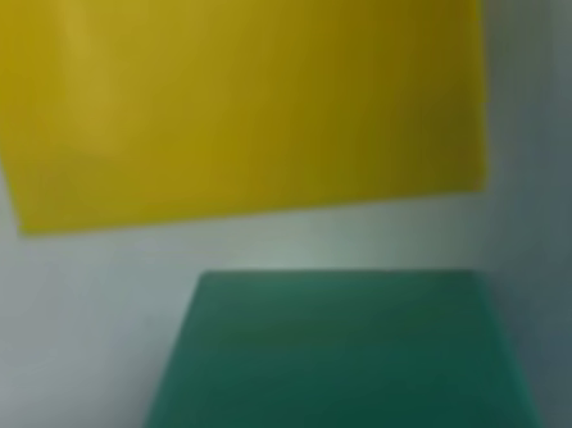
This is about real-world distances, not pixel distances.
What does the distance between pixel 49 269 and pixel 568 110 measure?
0.071 m

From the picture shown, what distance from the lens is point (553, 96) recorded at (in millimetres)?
99

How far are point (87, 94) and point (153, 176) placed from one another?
0.041 ft

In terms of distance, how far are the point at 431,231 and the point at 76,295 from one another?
4.9cm

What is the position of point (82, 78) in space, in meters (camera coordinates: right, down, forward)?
(-0.024, -0.016, 0.094)

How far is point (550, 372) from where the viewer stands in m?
0.110

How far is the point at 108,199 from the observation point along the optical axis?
99 millimetres

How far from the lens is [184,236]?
104 millimetres

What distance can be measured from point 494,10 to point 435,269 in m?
0.034

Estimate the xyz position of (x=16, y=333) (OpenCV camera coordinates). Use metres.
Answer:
(-0.037, 0.017, 0.107)

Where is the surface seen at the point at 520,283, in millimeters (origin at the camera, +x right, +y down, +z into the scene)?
(32, 10, 106)

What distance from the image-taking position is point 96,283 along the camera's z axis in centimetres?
10.5

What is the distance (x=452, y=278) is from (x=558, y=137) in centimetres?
2.3

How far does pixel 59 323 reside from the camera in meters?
0.107

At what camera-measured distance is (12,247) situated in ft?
0.340

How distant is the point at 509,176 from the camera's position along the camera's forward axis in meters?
0.100

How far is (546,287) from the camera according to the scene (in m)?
0.106

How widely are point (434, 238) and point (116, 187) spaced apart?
0.139ft
